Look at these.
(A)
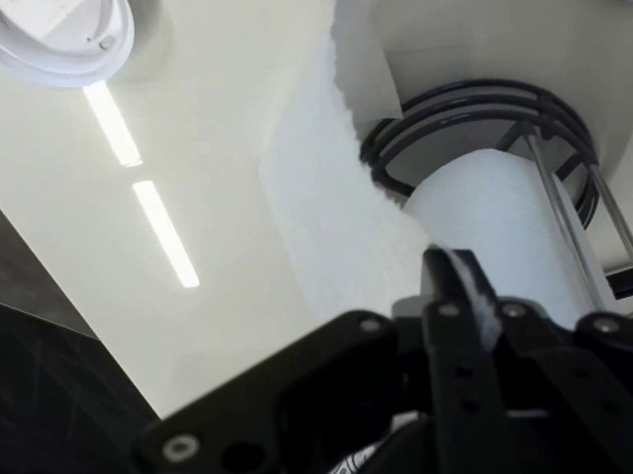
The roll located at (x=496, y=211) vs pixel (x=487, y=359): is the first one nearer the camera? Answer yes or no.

no

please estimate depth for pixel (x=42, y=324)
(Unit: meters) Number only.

2.057

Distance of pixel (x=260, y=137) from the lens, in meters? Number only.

0.367

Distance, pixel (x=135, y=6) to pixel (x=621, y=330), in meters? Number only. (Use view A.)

0.292

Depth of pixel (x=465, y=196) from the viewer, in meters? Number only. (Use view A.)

0.284

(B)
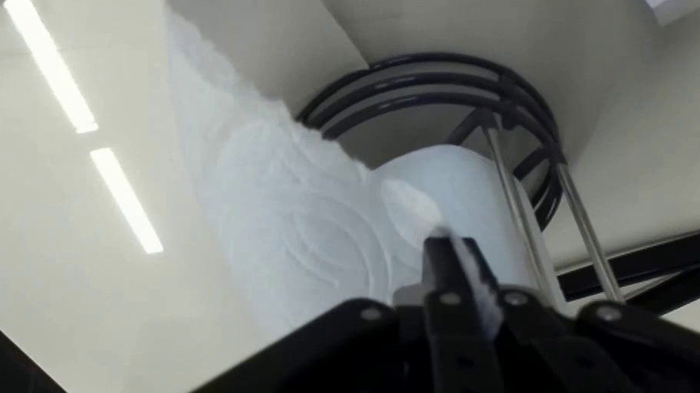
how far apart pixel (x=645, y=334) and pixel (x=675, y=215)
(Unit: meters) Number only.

0.320

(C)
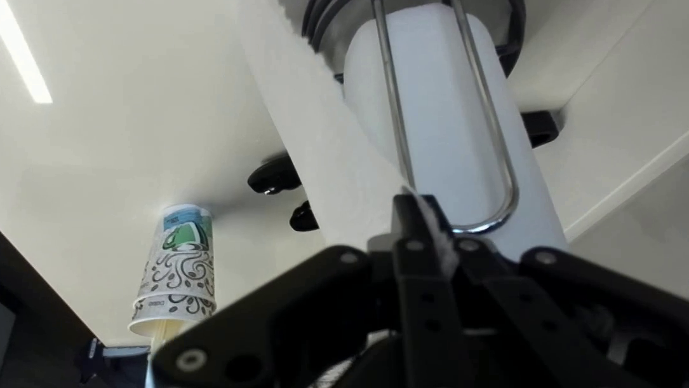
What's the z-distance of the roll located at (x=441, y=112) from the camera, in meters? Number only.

0.219

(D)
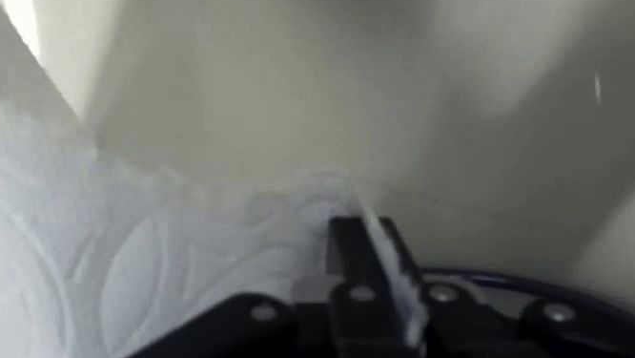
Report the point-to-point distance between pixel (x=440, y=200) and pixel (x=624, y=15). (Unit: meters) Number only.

0.067

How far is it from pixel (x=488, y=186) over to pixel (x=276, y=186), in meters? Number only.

0.058

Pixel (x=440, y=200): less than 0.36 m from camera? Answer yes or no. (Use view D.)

yes

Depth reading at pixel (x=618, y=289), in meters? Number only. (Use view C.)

0.110

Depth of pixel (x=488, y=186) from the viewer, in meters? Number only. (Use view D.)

0.191

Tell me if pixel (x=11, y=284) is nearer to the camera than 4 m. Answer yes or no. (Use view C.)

yes

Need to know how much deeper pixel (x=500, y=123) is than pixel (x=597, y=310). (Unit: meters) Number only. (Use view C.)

0.106

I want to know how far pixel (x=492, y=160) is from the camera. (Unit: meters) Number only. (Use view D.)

0.185

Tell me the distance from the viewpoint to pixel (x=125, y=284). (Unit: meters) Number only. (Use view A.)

0.484

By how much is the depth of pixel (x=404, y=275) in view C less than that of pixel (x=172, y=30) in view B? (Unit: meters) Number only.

0.157

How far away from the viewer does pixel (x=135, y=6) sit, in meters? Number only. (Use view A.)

0.310

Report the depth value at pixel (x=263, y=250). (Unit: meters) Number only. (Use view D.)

0.176

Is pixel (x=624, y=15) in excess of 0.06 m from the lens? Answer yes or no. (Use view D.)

yes

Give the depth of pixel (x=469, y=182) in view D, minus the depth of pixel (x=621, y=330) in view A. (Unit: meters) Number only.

0.078

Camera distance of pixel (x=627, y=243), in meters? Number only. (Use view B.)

0.406

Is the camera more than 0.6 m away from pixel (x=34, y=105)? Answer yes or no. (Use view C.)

no

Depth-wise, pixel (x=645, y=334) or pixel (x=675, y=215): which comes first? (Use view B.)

pixel (x=645, y=334)

